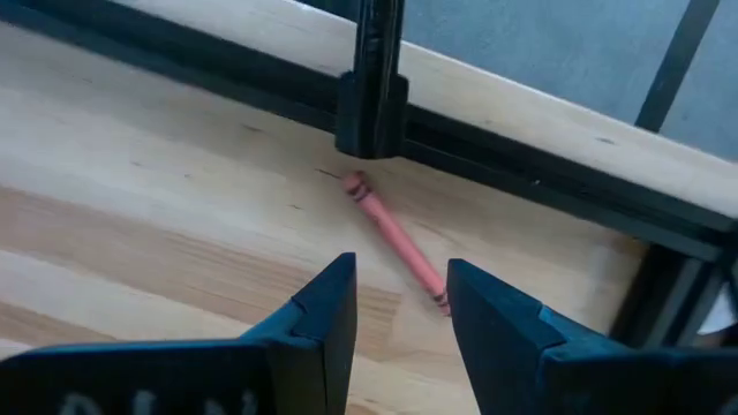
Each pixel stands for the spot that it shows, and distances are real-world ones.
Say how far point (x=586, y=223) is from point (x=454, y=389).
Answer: 102mm.
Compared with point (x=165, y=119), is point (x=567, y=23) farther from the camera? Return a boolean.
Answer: True
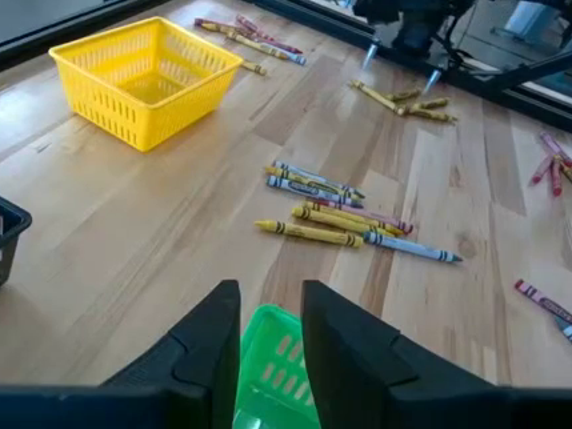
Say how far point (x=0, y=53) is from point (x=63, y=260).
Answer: 261mm.
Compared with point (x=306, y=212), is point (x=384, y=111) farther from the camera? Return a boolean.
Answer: True
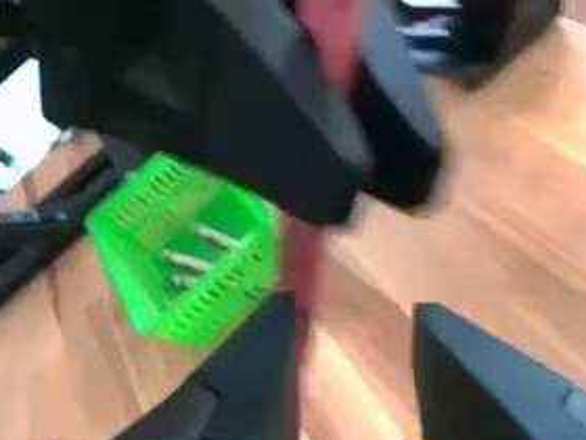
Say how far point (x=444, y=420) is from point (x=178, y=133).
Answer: 64mm.
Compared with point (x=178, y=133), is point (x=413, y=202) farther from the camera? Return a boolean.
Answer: False
